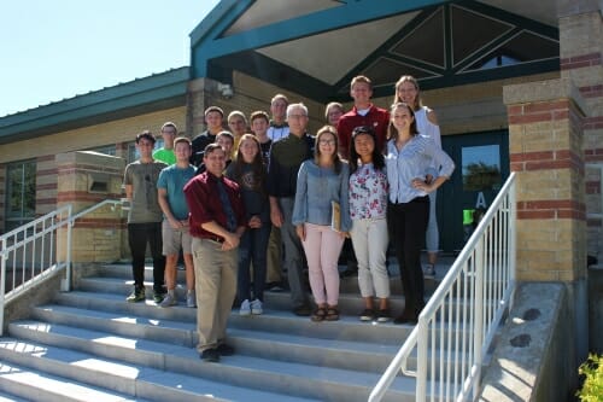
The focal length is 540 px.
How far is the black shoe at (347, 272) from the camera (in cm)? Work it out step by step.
Edges: (339, 273), (357, 269)
Physical size parallel to the image plane: about 18.7 cm
Apparent size = sqrt((357 - 339)^2 + (273 - 269)^2) = 18 px
Distance = focal length * physical size / apparent size = 540 * 18.7 / 18 = 561.0 cm
